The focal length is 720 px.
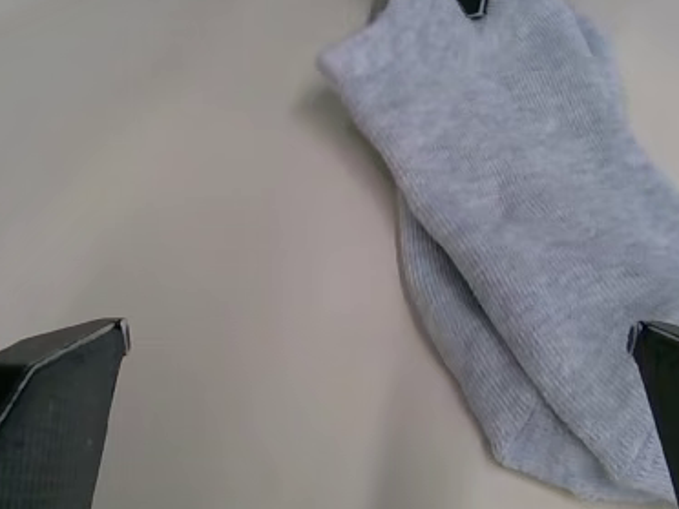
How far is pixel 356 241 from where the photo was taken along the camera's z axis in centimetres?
20.1

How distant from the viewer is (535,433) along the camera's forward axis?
170 mm

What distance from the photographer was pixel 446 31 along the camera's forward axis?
9.18 inches

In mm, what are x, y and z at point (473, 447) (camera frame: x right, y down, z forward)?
(33, 48, 175)

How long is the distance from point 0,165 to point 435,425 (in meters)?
0.15

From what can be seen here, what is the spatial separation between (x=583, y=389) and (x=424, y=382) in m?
0.04

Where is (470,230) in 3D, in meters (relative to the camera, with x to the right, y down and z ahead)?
(0.034, -0.006, 0.191)

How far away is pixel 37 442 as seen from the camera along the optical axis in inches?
2.81

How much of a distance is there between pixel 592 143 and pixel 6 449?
0.612 ft

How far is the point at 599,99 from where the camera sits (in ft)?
0.72

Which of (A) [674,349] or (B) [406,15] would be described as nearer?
(A) [674,349]

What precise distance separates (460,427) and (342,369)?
33 mm

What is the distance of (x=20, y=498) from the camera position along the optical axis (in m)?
0.07

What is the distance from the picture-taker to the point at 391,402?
18.0 centimetres

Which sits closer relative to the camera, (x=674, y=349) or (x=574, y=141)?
(x=674, y=349)

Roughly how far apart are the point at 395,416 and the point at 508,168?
7.7cm

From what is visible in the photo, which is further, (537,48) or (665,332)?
(537,48)

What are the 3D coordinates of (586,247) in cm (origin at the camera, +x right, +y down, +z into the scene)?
(6.5, -0.2, 18.8)

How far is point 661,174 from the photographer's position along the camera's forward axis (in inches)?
8.04

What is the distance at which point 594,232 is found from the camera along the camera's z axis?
191 millimetres
